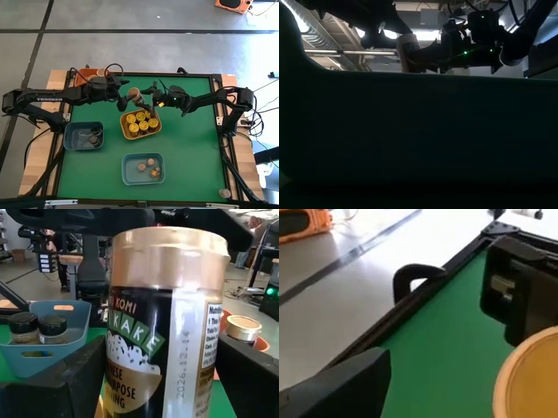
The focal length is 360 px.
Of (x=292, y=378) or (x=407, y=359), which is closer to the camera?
(x=407, y=359)

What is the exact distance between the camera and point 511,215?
0.759 meters

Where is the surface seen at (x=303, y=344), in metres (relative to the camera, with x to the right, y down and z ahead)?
(-0.502, 0.137, 1.744)

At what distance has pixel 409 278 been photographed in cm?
56.3

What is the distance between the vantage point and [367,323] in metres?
1.824

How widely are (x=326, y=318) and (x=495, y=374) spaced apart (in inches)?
60.97

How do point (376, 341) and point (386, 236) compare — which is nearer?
point (376, 341)

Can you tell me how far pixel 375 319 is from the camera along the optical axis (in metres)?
1.851

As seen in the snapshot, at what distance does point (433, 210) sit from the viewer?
9.343 ft

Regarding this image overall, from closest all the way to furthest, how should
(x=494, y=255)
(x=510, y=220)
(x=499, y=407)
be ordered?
(x=499, y=407) < (x=494, y=255) < (x=510, y=220)

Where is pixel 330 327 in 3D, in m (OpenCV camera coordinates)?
(-0.406, 0.065, 1.826)

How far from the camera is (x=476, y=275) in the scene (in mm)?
589

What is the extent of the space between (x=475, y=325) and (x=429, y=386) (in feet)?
0.391

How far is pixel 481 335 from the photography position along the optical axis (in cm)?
48.1

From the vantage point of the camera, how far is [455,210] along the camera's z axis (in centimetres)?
284.3

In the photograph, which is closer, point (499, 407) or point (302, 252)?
point (499, 407)

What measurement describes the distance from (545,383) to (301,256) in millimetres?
2405

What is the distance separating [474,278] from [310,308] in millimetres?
1498

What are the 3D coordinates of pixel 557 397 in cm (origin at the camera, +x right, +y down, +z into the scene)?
(3.9, 2.4, 9.7)

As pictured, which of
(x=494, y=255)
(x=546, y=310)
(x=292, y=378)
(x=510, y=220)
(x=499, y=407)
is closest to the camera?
(x=499, y=407)

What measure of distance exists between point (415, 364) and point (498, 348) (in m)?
0.108

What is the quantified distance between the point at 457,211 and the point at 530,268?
2766mm

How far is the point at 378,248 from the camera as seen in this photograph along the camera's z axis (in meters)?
2.411
